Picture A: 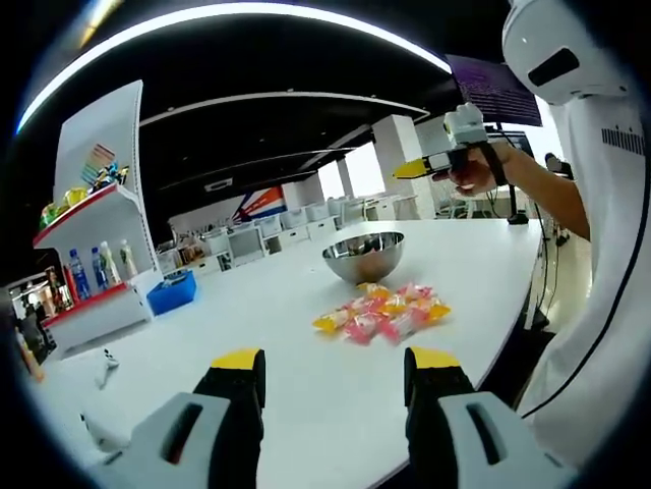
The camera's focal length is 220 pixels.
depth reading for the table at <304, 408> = 192mm
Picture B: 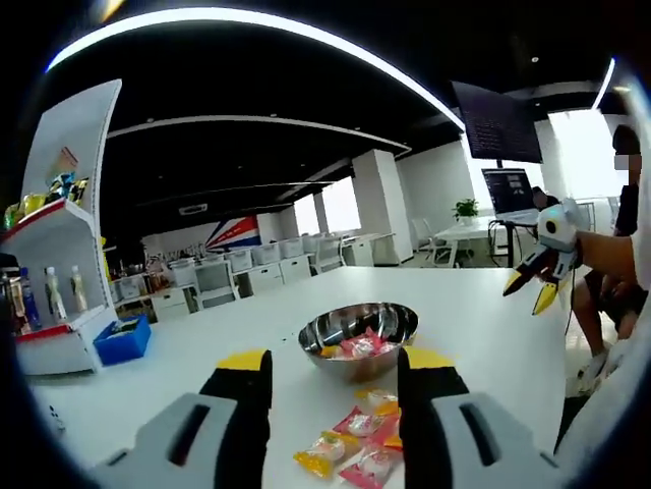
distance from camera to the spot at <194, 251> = 5581mm
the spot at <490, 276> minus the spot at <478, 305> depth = 151mm
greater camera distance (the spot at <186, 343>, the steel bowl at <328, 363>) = the spot at <186, 343>
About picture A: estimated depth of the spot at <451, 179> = 331mm
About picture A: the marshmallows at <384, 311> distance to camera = 323mm
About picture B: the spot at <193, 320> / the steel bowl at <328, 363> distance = 768mm
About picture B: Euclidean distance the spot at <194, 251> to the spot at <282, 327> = 6455mm
